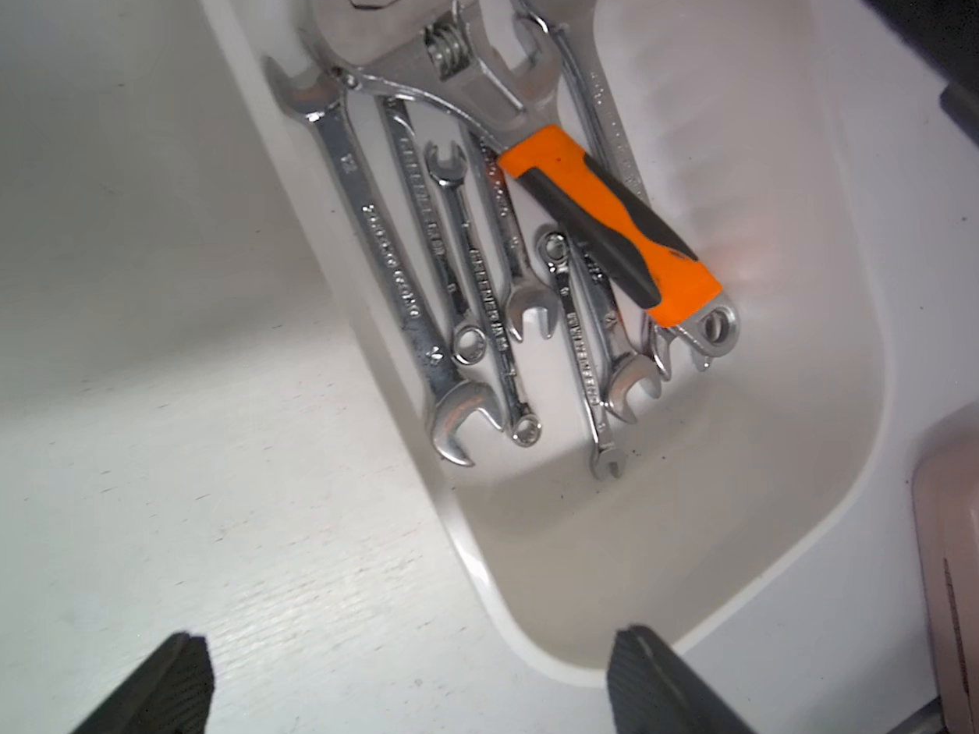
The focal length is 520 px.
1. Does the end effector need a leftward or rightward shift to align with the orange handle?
right
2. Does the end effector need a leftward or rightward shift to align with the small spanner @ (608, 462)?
right
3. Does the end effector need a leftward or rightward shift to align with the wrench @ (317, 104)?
left
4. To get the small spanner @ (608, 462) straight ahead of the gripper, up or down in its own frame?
down
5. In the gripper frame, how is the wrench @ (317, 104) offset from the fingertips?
3.3 cm left / 7.9 cm up / 12.9 cm forward
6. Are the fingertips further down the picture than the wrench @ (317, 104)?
yes
